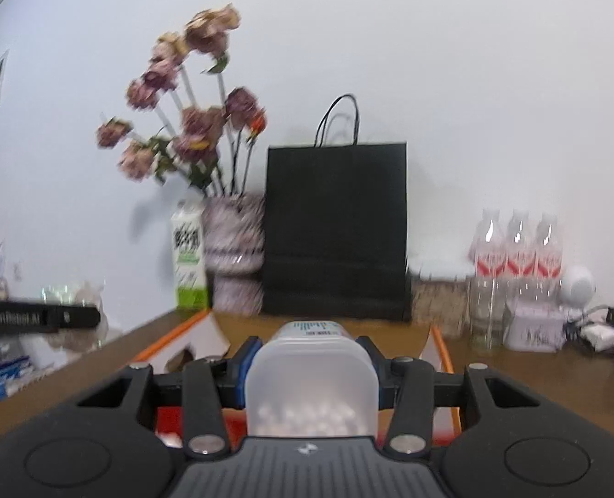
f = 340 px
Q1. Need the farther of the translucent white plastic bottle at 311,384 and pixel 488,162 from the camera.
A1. pixel 488,162

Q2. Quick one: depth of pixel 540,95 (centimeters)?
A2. approx. 52.0 centimeters

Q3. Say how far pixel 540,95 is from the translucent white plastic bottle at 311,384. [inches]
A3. approx. 28.8 inches

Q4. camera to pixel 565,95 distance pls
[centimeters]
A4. approx. 49.8 centimeters

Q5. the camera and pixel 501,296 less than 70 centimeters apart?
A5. yes

